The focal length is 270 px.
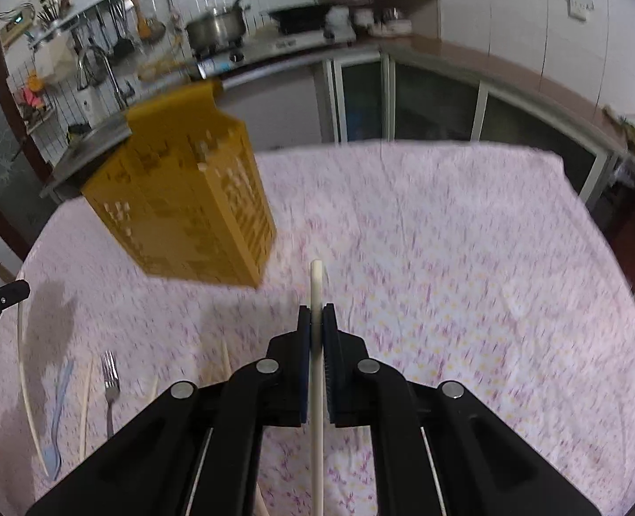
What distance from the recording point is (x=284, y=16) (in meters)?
0.858

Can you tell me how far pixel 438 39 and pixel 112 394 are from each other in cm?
192.8

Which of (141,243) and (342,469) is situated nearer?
(342,469)

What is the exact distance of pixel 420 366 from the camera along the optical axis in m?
0.185

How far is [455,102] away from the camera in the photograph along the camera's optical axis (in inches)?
34.38

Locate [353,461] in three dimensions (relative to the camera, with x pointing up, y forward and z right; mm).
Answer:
(-142, 149, 26)

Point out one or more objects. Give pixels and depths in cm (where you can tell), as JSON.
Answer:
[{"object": "cloth", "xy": [466, 229], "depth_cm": 25.6}, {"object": "pale blue spoon", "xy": [56, 411]}, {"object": "metal fork", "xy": [110, 381], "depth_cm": 19.5}]

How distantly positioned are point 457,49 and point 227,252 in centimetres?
147.4

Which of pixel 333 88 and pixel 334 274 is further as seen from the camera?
pixel 333 88

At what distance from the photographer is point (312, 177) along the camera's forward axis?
1.101 ft

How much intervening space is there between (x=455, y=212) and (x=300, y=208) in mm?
175

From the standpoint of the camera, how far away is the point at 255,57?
797mm

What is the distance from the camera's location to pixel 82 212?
1.277 feet

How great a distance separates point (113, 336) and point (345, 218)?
0.288 meters

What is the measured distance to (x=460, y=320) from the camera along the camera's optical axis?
0.201 meters

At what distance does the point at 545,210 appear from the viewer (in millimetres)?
255

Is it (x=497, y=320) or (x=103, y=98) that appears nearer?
(x=497, y=320)

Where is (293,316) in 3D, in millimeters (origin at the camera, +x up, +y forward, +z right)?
(-50, 227, -20)
